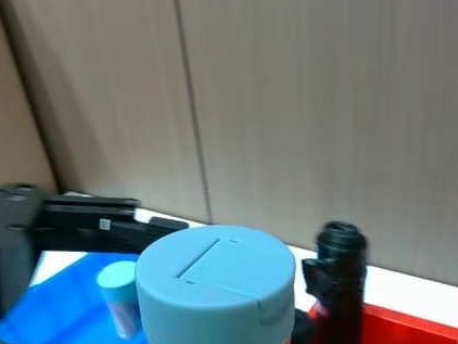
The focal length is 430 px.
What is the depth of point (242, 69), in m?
0.542
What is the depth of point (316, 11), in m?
0.454
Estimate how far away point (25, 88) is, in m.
0.838
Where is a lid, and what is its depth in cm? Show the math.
Pixel: (216, 300)
Endpoints: (139, 296), (293, 296)
Span in pixels = 293 - 139 = 154 px
Physical span ≈ 4.1 cm
Depth = focal length × physical span / span in pixels = 430 × 4.1 / 154 = 11.4 cm
